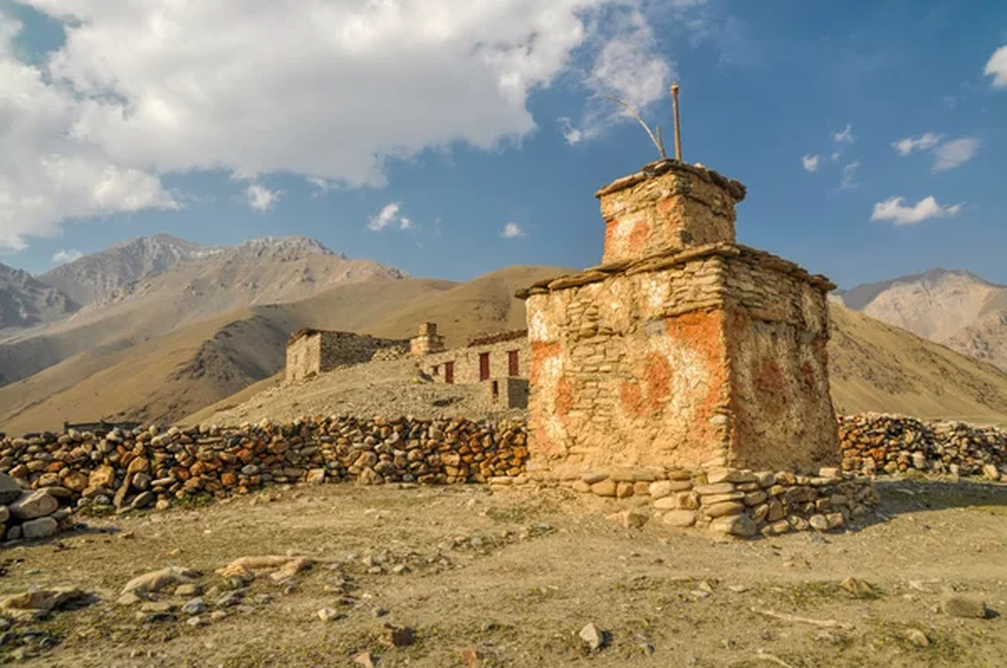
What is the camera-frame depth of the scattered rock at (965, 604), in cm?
445.7
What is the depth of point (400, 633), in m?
3.840
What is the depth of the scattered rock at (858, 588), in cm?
499.8
